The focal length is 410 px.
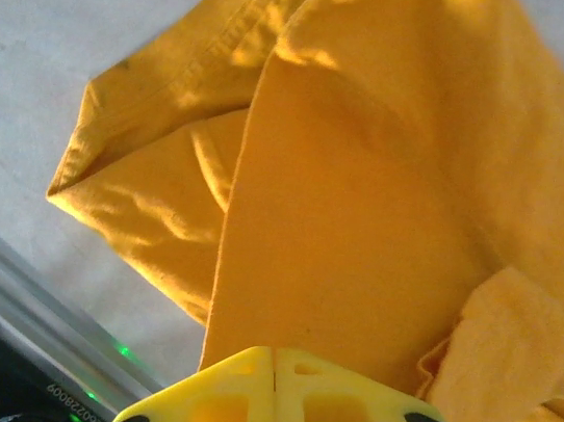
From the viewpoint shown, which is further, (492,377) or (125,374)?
(125,374)

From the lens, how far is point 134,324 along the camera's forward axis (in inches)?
9.00

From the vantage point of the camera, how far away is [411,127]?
0.20m

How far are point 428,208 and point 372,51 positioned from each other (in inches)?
3.18

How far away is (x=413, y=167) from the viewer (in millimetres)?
204

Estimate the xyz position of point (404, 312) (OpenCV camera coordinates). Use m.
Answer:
(0.059, 0.049, 0.197)

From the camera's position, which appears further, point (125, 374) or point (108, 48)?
point (125, 374)

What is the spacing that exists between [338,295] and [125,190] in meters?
0.11

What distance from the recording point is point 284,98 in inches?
7.41

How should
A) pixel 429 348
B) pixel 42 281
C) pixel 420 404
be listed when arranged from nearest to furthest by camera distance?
pixel 420 404, pixel 429 348, pixel 42 281

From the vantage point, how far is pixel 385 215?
20.1 cm

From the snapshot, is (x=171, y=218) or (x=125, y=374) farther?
(x=125, y=374)

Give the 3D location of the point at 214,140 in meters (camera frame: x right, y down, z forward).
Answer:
(-0.032, -0.033, 0.192)

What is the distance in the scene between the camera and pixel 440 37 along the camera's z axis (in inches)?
7.44

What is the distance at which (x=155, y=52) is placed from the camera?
19.3cm

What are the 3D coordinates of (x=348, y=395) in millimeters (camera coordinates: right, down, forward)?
(11, 32, 70)

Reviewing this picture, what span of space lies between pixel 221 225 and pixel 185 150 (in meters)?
0.04

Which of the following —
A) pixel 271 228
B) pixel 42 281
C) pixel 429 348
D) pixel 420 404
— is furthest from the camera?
pixel 42 281

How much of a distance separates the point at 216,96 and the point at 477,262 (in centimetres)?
15.6

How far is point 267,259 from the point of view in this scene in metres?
0.17

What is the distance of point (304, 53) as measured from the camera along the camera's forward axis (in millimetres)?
180

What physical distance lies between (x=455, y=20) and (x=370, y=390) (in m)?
0.18

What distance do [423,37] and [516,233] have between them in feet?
0.36
